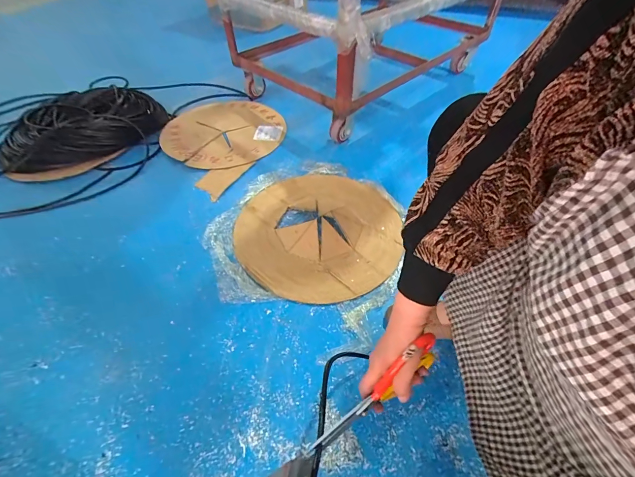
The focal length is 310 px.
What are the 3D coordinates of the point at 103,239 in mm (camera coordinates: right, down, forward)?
(-596, 3, 853)

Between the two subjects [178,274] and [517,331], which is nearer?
[517,331]

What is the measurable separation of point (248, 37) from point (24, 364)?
1.865 meters

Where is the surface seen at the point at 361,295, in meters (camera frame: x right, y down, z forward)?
(0.103, 0.135, 0.728)

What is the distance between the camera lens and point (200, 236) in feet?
2.794

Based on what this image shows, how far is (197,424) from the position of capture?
562mm

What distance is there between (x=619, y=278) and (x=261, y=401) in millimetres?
579

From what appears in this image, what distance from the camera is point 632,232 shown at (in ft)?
0.517

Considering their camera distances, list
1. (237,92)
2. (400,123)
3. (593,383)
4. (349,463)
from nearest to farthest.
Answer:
(593,383) < (349,463) < (400,123) < (237,92)

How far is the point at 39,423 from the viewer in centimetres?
56.4

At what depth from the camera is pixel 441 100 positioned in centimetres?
136.8

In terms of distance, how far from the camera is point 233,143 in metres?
1.145

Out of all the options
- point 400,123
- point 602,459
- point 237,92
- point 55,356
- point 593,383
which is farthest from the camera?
point 237,92

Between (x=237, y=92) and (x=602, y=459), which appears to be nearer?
(x=602, y=459)

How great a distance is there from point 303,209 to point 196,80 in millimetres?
1852

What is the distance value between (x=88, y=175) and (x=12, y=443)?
0.769m

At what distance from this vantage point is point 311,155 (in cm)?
108.8

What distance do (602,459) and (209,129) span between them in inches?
50.20

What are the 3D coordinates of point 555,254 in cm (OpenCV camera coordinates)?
(16.4, 1.1, 21.1)

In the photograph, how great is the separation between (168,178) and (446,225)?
930 millimetres

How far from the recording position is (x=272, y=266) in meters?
0.758

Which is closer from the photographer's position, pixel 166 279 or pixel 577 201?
pixel 577 201

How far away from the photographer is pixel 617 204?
0.165 meters
